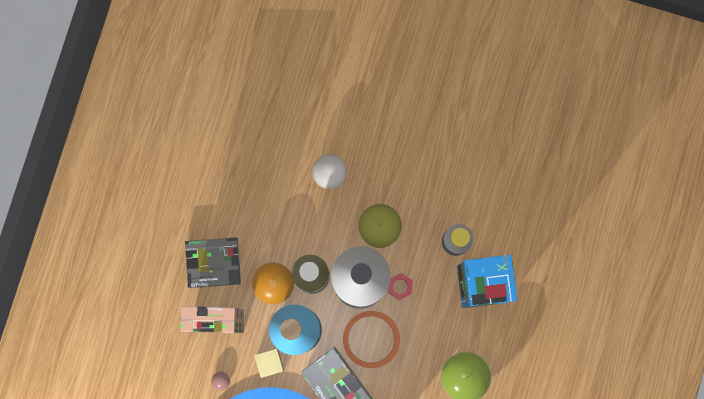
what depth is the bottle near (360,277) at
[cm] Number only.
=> 185
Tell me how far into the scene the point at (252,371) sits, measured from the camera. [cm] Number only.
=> 214
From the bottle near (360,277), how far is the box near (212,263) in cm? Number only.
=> 37
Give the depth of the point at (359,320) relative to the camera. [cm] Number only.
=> 215
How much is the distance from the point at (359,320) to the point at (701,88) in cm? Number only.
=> 69
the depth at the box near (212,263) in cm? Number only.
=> 213
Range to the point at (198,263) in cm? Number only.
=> 213
